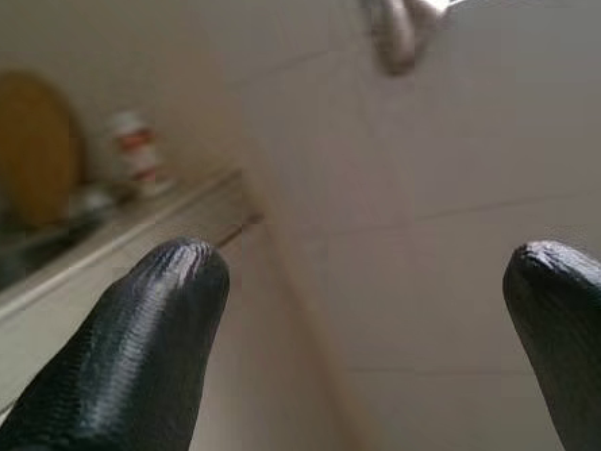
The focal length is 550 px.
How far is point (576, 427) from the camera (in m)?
0.078
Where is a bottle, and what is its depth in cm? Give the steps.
Position in the image: (134, 138)
Edges: (123, 159), (156, 146)
Size in the image = sqrt((156 - 123)**2 + (159 - 146)**2) = 35 px
Physical size ~ 5.1 cm
Depth = focal length * physical size / size in the image = 550 * 5.1 / 35 = 80.1 cm
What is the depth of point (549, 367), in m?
0.085
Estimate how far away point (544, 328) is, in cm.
8.6
